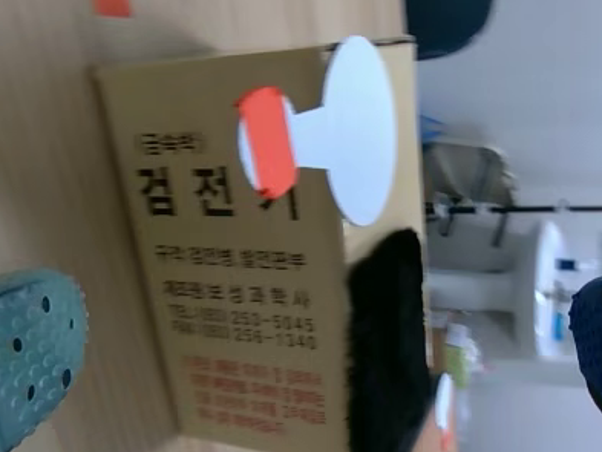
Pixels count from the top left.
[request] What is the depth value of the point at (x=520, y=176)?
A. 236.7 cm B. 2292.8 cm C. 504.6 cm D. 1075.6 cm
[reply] A. 236.7 cm
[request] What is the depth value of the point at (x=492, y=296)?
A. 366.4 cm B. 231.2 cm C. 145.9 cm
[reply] B. 231.2 cm
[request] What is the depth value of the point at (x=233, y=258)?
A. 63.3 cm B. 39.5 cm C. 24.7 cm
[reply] C. 24.7 cm
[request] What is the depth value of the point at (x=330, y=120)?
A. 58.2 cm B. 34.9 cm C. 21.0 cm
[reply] C. 21.0 cm
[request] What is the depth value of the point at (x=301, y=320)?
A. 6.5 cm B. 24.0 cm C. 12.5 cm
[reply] B. 24.0 cm
